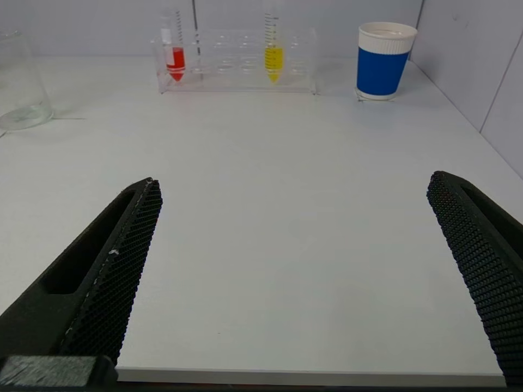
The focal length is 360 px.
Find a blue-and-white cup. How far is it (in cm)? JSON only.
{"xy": [387, 37], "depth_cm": 45.5}
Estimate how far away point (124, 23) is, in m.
0.642
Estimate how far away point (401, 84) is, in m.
0.570
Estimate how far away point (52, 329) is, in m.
0.067
